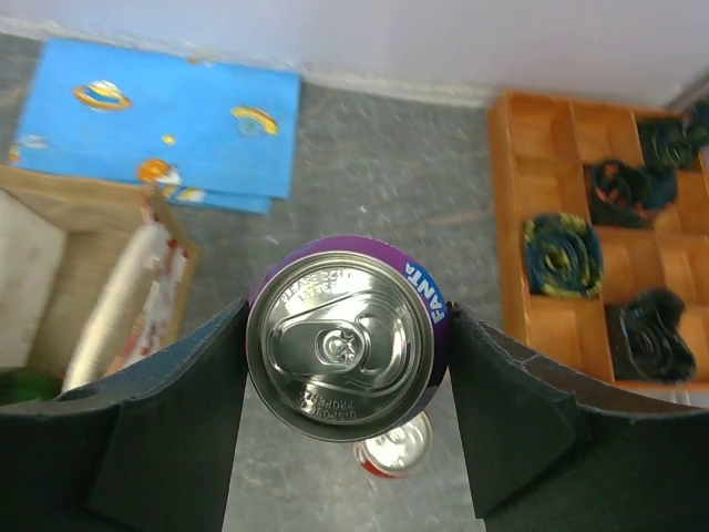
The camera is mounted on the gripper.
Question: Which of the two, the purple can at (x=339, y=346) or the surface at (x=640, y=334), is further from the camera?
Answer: surface at (x=640, y=334)

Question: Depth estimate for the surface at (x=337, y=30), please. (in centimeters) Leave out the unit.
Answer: 47.2

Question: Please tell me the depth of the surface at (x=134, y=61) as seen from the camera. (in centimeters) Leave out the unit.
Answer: 49.0

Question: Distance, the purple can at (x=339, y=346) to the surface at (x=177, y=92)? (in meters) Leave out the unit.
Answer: 0.473

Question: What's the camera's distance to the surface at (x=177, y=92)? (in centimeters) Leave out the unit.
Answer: 48.8

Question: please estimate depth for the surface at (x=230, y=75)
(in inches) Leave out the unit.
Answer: 19.8

